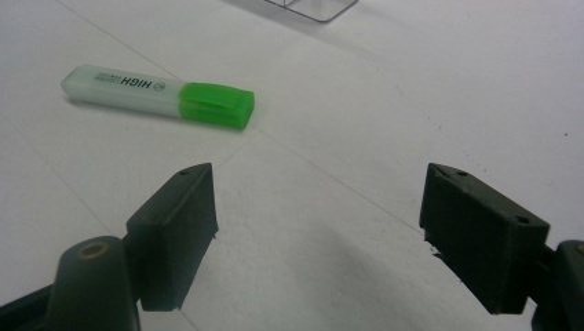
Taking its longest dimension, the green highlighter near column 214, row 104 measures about 0.119 m.
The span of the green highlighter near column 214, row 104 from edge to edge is 0.023 m.
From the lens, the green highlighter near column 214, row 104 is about 0.172 m away.
